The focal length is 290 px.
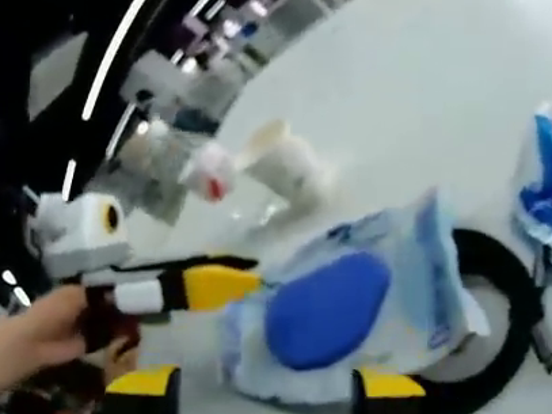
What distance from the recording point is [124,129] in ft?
15.355

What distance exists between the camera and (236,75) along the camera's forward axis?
2.812 meters

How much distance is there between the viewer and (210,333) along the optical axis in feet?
0.974

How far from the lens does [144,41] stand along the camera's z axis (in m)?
4.154

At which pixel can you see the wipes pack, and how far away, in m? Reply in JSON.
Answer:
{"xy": [335, 310], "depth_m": 0.167}

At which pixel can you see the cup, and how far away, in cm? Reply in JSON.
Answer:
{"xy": [288, 163], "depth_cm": 26.3}

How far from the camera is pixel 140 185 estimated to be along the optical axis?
4874 mm

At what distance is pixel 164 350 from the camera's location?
35.9 cm

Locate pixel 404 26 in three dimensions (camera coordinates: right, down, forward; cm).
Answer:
(21.6, -31.1, 38.1)

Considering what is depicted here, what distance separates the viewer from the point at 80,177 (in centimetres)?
464.2

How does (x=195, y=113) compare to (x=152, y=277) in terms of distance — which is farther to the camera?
(x=195, y=113)

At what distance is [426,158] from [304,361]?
18.0 centimetres

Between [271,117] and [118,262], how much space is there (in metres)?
0.456

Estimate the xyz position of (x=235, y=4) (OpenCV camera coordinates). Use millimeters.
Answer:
(-429, -2396, 2751)

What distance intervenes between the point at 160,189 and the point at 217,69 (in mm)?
2912

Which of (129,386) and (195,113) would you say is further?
(195,113)

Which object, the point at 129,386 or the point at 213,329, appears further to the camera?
the point at 213,329

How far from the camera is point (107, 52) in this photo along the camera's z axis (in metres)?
3.455

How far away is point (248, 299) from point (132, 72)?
5396 millimetres
